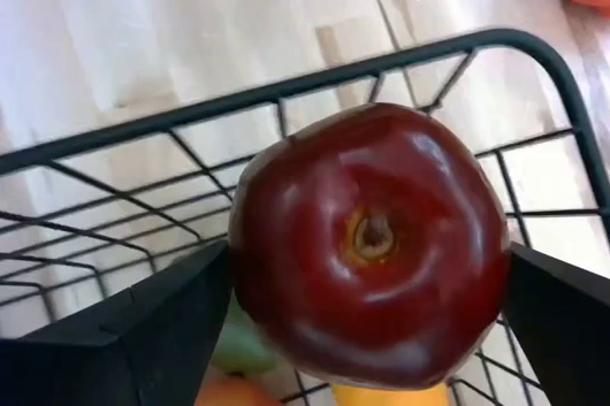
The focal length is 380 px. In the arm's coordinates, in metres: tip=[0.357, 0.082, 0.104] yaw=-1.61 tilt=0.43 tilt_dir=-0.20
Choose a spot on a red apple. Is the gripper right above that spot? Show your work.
Red apple: pixel (366, 257)
Where the gripper would land: (372, 259)
Offset right in the picture ≈ -0.006 m
Offset up in the picture ≈ 0.003 m
Picture right, in the arm's axes = (cos(yaw), sin(yaw)) = (cos(-1.61), sin(-1.61)) = (-0.039, -0.999)
Picture up, in the arm's axes = (-sin(yaw), cos(yaw)) = (0.999, -0.039)
Move = offset right · picture right + offset up · picture up = -0.006 · (-0.039, -0.999) + 0.003 · (0.999, -0.039) = (0.003, 0.006) m
Target = tip + move = (0.357, 0.082) + (0.003, 0.006) = (0.360, 0.088) m
Distance to move = √(0.003² + 0.006²) = 0.007 m
Lined up (within 0.02 m)? 0.007 < 0.02, so yes
